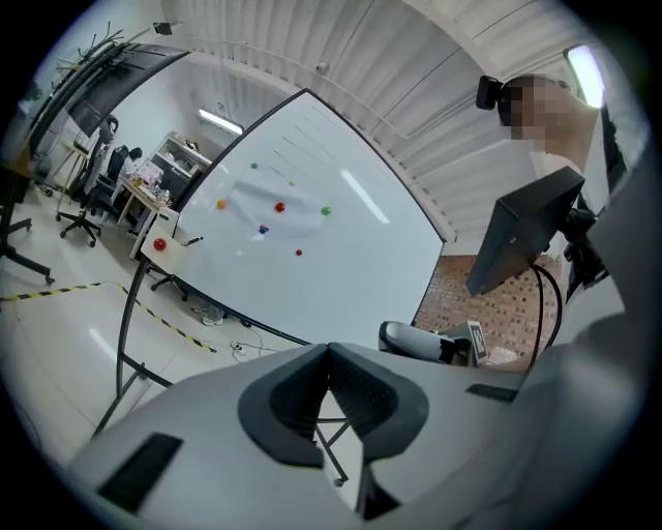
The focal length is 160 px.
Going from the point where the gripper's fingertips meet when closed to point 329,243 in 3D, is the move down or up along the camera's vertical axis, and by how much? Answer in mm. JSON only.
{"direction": "up", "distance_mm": 122}

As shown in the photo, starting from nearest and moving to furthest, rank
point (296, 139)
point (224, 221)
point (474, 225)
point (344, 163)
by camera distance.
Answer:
point (224, 221) → point (296, 139) → point (344, 163) → point (474, 225)

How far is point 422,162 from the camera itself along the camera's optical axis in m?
1.634

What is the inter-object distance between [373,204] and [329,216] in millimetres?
240

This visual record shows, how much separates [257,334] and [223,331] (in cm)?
45.2

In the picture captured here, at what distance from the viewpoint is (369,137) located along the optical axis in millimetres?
1737

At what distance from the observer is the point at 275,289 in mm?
522

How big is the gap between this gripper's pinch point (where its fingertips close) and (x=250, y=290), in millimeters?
468

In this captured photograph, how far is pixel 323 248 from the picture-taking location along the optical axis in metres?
0.588

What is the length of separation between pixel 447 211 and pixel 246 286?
2.801 m

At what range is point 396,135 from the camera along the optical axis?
150.9 centimetres

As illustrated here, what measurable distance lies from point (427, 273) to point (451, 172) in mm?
1582

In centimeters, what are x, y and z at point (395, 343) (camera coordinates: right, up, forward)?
(7.5, -9.5, 16.3)

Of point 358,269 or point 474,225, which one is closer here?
point 358,269

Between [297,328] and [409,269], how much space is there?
25.87 inches

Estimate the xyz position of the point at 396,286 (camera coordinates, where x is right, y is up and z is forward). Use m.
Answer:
(0.347, -0.131, 0.785)

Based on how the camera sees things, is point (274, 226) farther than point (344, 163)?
No

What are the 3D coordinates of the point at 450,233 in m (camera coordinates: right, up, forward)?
(2.040, 0.481, 2.272)

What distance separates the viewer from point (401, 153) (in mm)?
1712

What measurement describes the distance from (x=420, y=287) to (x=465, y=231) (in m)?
2.223

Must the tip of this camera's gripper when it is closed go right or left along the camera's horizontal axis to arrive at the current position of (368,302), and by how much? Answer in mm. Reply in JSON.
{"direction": "right", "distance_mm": 169}

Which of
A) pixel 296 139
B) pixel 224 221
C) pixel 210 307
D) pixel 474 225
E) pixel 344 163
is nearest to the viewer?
pixel 224 221

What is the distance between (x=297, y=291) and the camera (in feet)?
1.827

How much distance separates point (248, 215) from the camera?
0.463m

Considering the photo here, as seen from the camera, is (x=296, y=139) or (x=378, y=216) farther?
(x=378, y=216)

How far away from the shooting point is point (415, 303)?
34.64 inches

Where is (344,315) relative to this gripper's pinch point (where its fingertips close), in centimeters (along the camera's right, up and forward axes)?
(5.3, -18.0, 54.7)
